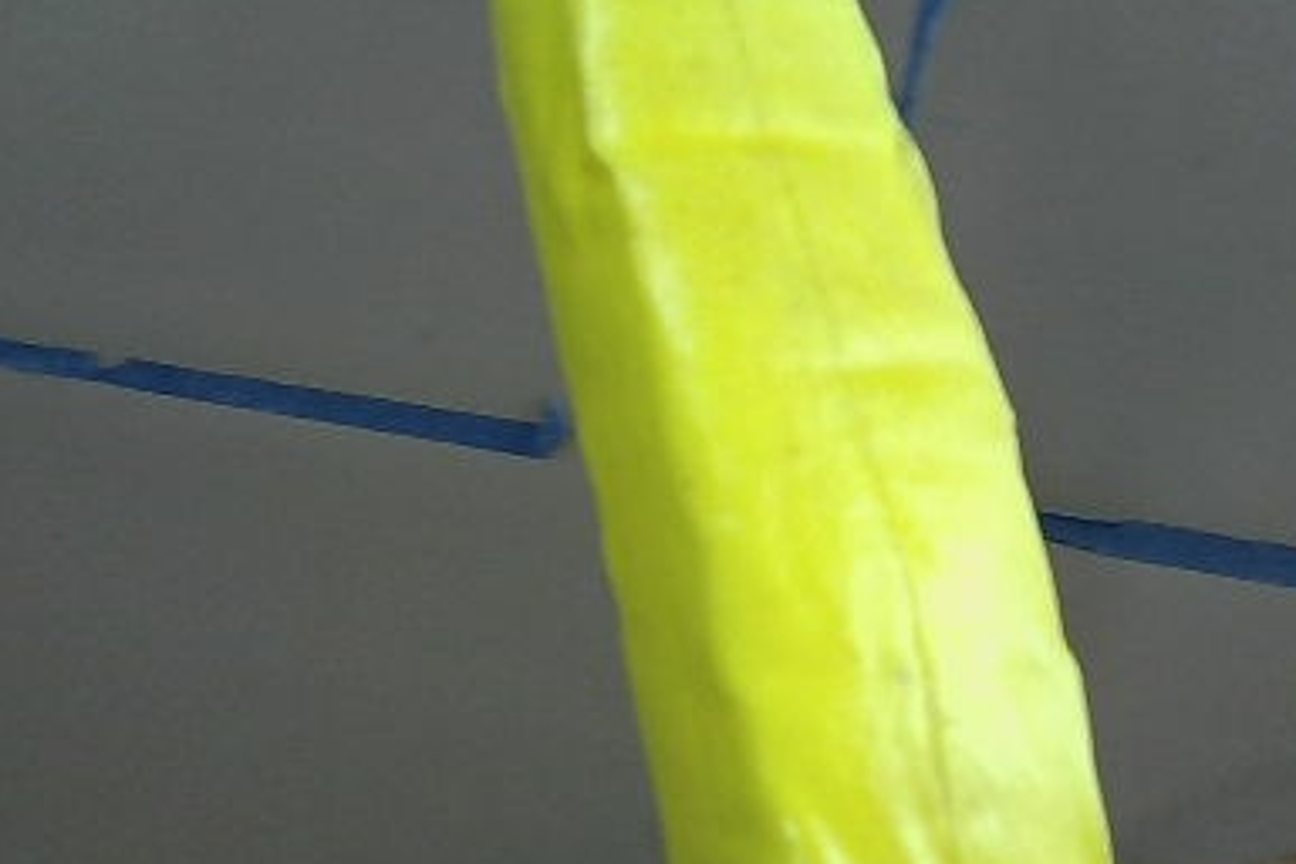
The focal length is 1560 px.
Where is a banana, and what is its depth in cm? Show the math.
Pixel: (825, 551)
Opposite edges: (602, 527), (1012, 445)
Span in the image = sqrt((1012 - 602)**2 + (527 - 445)**2) = 418 px
True span ~ 4.0 cm
Distance = focal length * true span / span in the image = 1560 * 4.0 / 418 = 14.9 cm
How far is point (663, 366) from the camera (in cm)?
14.2
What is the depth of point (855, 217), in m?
0.151
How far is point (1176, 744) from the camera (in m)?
0.379
